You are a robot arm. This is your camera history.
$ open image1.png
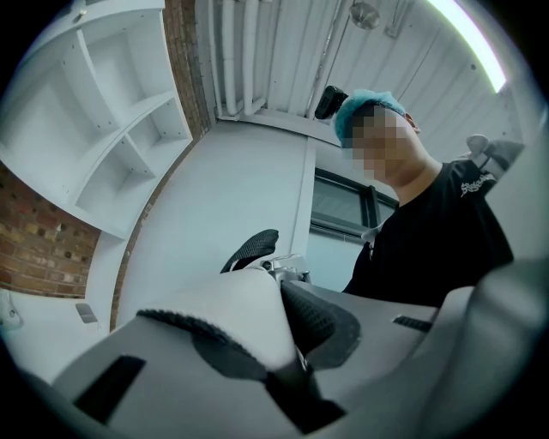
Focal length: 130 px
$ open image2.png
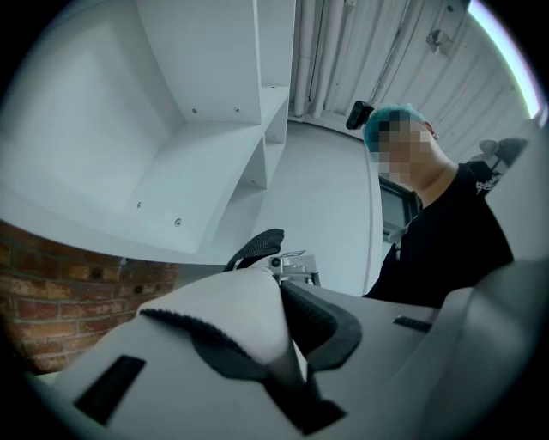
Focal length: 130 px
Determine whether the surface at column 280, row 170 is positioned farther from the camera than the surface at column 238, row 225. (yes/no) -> Yes.
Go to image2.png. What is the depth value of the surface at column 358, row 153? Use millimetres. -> 1115
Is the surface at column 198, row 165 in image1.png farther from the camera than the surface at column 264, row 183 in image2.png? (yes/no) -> Yes.
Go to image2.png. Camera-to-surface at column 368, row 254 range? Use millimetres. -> 785
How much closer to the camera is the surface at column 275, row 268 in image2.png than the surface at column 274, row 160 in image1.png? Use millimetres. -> 863
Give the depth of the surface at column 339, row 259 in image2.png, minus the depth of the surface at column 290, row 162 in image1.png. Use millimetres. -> -323
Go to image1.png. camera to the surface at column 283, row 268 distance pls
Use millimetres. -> 220
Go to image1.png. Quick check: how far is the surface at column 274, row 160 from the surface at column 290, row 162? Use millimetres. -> 147
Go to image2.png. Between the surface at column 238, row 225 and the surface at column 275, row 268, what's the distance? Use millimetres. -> 309
